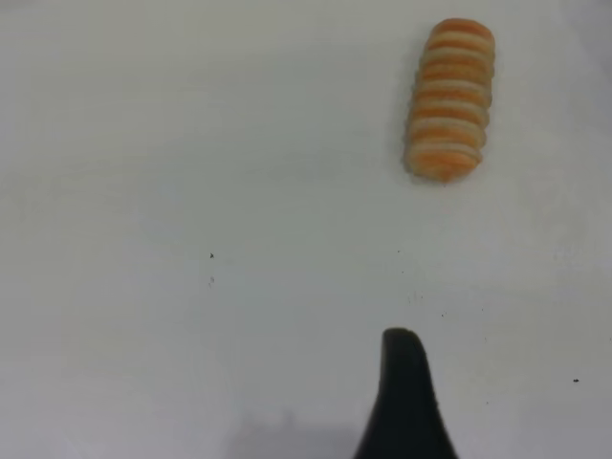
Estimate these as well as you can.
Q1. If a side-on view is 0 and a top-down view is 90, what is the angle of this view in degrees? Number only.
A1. 71

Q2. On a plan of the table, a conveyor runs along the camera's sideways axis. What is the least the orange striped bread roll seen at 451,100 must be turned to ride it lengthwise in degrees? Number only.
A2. 78

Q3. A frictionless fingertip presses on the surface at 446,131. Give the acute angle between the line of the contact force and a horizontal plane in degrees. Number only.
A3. 80

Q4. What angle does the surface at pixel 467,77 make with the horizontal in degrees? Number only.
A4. 10

